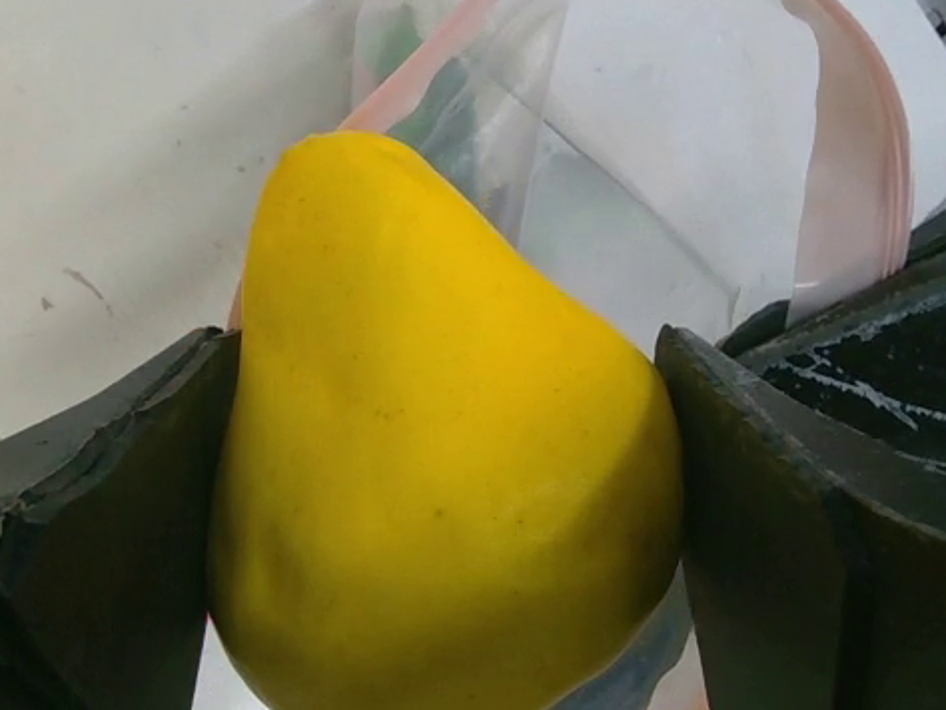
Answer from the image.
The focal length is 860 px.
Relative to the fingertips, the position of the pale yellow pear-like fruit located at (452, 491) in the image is lower.
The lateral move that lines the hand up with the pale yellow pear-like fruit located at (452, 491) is 0.2 cm right.
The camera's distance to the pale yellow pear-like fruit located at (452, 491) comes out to 10.9 cm.
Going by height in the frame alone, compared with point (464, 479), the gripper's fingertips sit higher.
